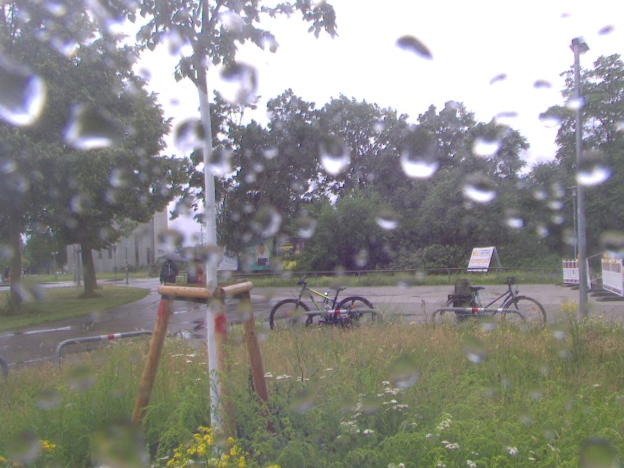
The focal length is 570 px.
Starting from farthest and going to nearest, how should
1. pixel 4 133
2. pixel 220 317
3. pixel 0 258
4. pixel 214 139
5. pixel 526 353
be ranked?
pixel 0 258, pixel 4 133, pixel 526 353, pixel 214 139, pixel 220 317

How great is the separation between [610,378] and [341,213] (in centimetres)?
3587

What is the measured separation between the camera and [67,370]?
6.49m

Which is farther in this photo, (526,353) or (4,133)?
(4,133)

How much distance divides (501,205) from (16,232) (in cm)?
3029

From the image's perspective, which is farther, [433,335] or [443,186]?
[443,186]

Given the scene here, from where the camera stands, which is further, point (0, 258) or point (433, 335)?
point (0, 258)

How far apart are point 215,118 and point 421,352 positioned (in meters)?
4.00

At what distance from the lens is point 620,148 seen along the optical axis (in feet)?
131

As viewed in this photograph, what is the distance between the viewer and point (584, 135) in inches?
325

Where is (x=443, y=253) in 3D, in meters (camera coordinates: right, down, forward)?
(9.38, 1.34, 39.81)

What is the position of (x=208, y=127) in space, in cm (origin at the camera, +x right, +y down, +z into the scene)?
(-60, -60, 348)

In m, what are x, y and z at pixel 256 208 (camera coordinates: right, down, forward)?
(-4.68, -2.11, 50.87)

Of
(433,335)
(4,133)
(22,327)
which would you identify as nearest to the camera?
(433,335)

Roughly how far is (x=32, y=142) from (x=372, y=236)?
89.8ft

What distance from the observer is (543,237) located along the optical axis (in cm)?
3791

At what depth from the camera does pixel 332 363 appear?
654 centimetres

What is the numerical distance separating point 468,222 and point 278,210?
17.5 meters

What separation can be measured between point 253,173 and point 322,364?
143 feet

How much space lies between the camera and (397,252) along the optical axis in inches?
1695

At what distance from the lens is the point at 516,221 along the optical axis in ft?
136

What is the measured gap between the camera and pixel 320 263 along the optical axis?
41479mm

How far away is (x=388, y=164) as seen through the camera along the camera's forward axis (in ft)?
180
